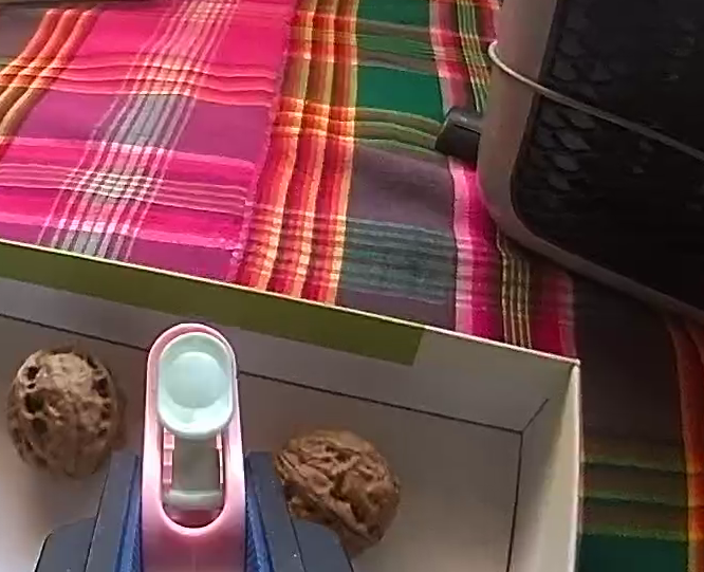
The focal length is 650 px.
point 168,383 z-depth:
0.11 metres
further back: point 280,242 or the walnuts located at 66,409:
point 280,242
point 428,466 observed depth:
0.16 metres
depth reading for the white box located at 550,436:
0.14 metres
closest to lens, point 137,33 or point 285,536:
point 285,536
point 574,70 camera depth:
0.16 metres
Euclidean distance point 285,536 to the white box located at 550,436:
0.08 metres
